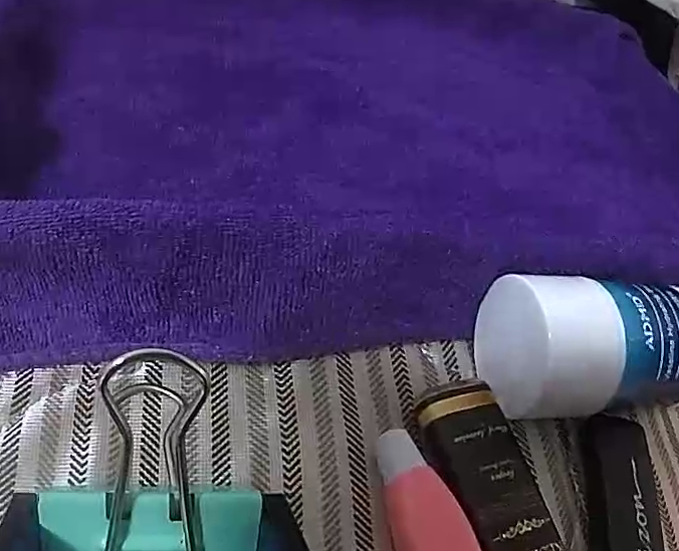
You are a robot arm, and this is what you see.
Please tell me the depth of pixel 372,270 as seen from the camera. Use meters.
Depth: 0.142 m.
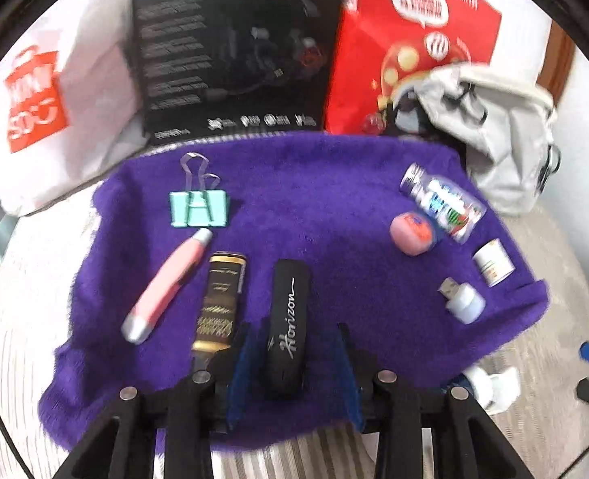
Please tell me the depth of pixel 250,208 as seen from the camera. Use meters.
Depth: 0.191 m.
